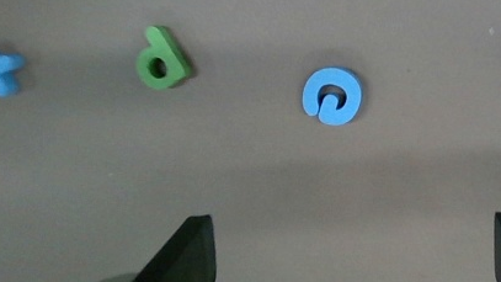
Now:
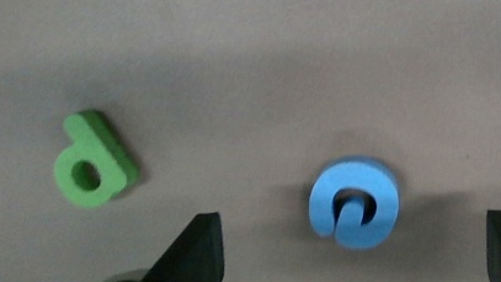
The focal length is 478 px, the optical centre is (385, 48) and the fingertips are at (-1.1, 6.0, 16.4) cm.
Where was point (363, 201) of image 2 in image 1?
[338, 95]
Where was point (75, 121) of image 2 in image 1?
[153, 31]
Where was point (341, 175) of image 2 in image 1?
[325, 76]
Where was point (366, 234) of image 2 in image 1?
[338, 116]
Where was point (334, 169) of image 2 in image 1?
[320, 71]
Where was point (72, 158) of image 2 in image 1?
[148, 55]
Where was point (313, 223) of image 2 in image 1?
[304, 106]
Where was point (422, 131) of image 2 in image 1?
[380, 51]
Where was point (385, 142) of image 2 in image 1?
[355, 57]
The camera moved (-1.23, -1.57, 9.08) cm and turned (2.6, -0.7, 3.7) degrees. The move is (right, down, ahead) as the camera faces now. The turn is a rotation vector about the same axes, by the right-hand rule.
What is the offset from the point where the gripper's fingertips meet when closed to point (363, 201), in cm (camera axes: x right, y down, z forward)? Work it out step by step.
In image 1: (338, 95)
Lens distortion: small
Without the rotation = (338, 95) rotated by (-2.6, 0.7, -3.7) degrees = (347, 120)
Parallax in y = 120 - 201 = -81 px
Pixels from centre = 120 - 48 = 72 px
Depth = (focal length * move down - pixels from centre * move ahead) / parallax = (478 * (-1.57) - 72 * 9.08) / (-81) = (-750.46 - 653.76) / (-81) = -1404.22 / (-81) = 17.3 cm
Right of the camera = (x - centre x) * depth / focal length = (363 - 385) * 17.3 / 478 = -0.8 cm
Down from the camera = (y - centre y) * depth / focal length = (201 - 48) * 17.3 / 478 = 5.5 cm
Offset = (right, down, depth) - fingertips = (-0.8, 5.5, 17.3) - (-1.1, 6.0, 16.4) = (0.3, -0.5, 0.9) cm
Between the fingers? maybe
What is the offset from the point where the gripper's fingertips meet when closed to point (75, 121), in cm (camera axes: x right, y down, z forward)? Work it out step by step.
In image 1: (153, 31)
Lens distortion: small
Without the rotation = (153, 31) rotated by (-2.6, 0.7, -3.7) degrees = (160, 67)
Parallax in x = 160 - 75 = 85 px
Pixels from centre = 160 - 385 = -225 px
Depth = (focal length * move right - pixels from centre * move ahead) / parallax = (478 * (-1.23) - (-225) * 9.08) / 85 = (-587.94 - (-2043)) / 85 = 1455.06 / 85 = 17.1 cm
Right of the camera = (x - centre x) * depth / focal length = (75 - 385) * 17.1 / 478 = -11.1 cm
Down from the camera = (y - centre y) * depth / focal length = (121 - 48) * 17.1 / 478 = 2.6 cm
Offset = (right, down, depth) - fingertips = (-11.1, 2.6, 17.1) - (-1.1, 6.0, 16.4) = (-10.0, -3.4, 0.7) cm
Between the fingers? no
